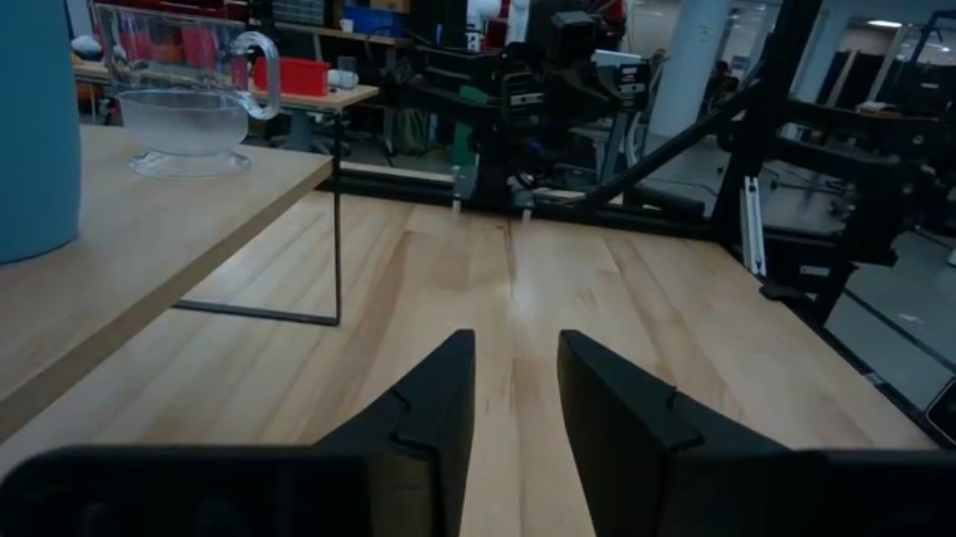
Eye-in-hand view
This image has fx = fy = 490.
Input: Which way must you shift to be aligned with the light-blue cup: left or right?
Output: left
Input: The handle sits on which side of the fingers, left or right?
Output: left
